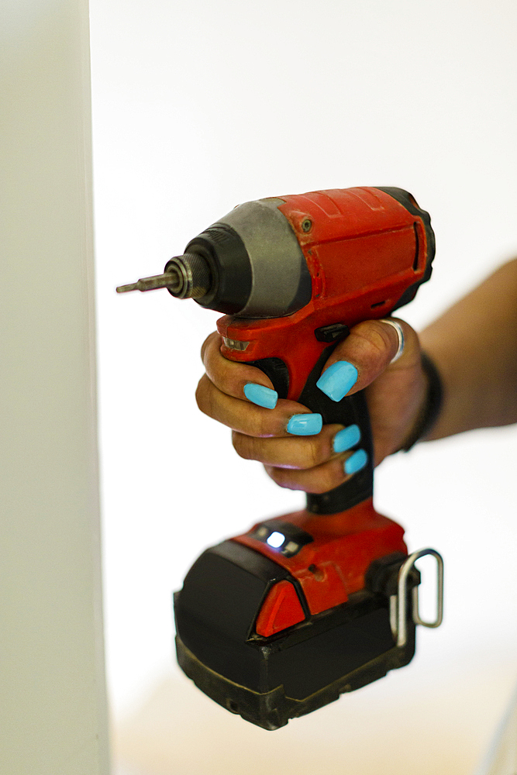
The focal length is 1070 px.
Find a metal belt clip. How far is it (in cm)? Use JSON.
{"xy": [403, 597], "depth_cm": 44.8}
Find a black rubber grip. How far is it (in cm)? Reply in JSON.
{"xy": [346, 418], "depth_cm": 44.8}
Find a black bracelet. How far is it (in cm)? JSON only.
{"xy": [429, 404], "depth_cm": 53.6}
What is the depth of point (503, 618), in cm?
60.2
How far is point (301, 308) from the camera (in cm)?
40.3
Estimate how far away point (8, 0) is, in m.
0.35
